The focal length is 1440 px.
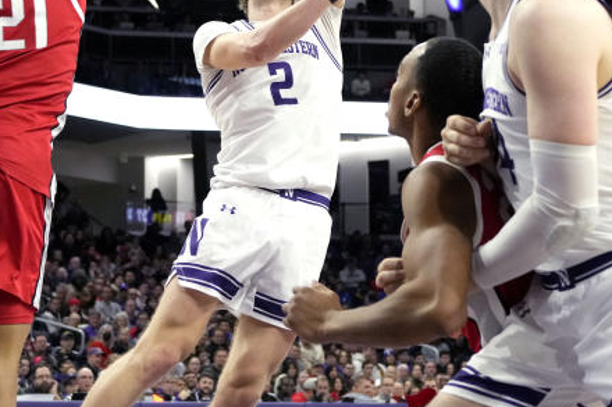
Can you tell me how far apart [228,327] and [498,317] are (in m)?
20.7

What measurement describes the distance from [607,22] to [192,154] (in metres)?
35.6

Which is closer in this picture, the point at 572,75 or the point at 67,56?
the point at 572,75

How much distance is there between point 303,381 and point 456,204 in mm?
15860

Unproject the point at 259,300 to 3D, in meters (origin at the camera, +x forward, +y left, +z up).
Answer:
(5.69, 0.18, -0.38)

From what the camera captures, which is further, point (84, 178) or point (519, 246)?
point (84, 178)

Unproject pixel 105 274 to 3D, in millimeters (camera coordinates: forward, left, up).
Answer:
(27847, 3892, -1373)

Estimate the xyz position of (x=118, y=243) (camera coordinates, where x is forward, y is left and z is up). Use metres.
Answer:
(31.62, 4.12, -0.89)

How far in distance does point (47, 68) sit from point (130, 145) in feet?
112

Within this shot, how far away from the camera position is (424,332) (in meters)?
3.33

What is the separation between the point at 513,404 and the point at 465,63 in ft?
3.01

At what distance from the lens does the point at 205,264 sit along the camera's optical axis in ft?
18.6

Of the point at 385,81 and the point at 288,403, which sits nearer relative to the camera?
the point at 288,403

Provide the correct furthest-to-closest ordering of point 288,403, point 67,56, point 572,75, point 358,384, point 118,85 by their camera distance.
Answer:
point 118,85, point 358,384, point 288,403, point 67,56, point 572,75

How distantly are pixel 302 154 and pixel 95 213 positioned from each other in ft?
112

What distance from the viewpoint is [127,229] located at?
37.9 metres

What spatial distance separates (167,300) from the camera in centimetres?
566

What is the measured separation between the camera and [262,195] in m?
5.80

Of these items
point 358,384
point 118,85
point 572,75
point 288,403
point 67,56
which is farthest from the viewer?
point 118,85

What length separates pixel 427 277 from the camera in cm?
336

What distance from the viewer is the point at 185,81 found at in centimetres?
3371

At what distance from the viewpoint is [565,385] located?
3463 millimetres

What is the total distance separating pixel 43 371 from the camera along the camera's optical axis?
1540 centimetres
